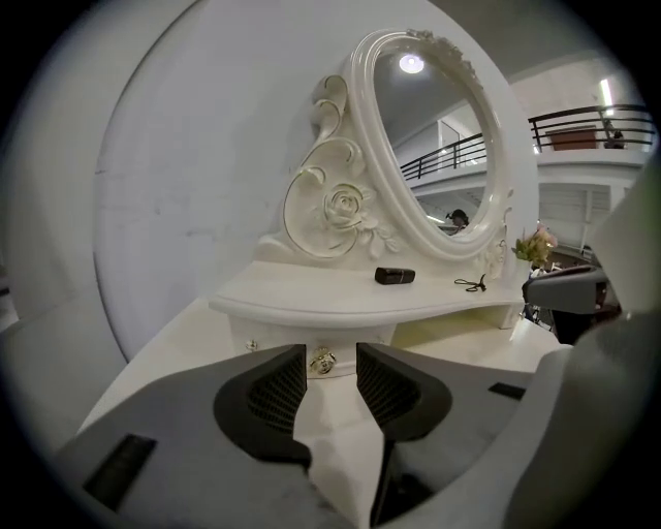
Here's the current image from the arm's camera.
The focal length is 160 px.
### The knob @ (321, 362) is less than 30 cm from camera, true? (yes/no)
Yes.

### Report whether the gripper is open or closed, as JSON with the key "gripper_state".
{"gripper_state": "open"}

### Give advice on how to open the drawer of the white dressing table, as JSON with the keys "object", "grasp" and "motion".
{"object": "drawer", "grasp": "close the fingers gently around the shiny knob on the drawer front", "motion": "pull slowly straight outward, away from the dressing table"}

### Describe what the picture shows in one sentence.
A gripper with two dark ribbed fingers faces a white dressing table with an oval mirror and carved flower decoration, with a small black object and a thin dark cord lying on its top.

